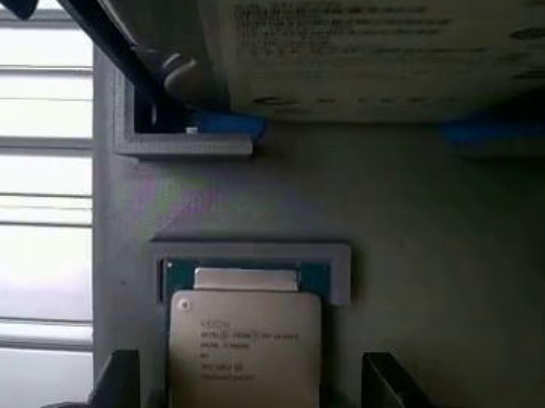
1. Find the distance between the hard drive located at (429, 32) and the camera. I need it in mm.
78 mm
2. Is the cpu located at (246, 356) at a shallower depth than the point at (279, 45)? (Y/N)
N
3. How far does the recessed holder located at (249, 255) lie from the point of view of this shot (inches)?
6.5 in
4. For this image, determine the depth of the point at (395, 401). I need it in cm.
12.5 cm
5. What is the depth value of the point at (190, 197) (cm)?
17.3 cm
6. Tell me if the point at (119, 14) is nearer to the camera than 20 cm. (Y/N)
Y
